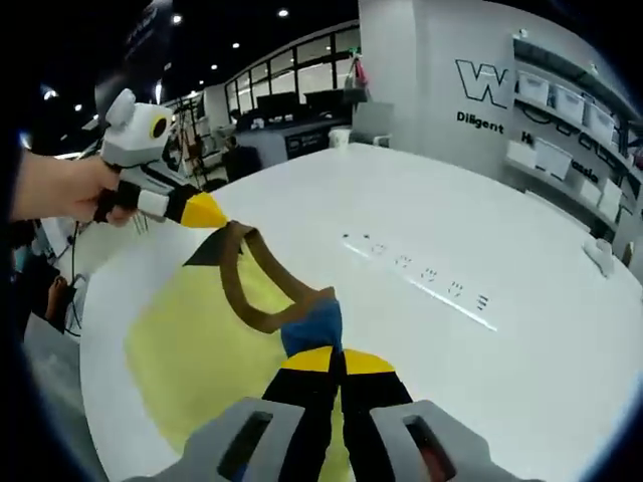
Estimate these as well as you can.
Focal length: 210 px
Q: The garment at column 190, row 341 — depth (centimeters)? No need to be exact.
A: ~20 cm
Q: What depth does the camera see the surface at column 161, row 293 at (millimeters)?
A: ~260 mm
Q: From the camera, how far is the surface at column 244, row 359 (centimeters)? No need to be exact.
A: ~19 cm
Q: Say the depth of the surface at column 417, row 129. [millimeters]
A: ~1869 mm
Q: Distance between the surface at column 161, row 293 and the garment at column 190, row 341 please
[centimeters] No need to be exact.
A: ~13 cm
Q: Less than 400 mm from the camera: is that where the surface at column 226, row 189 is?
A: no
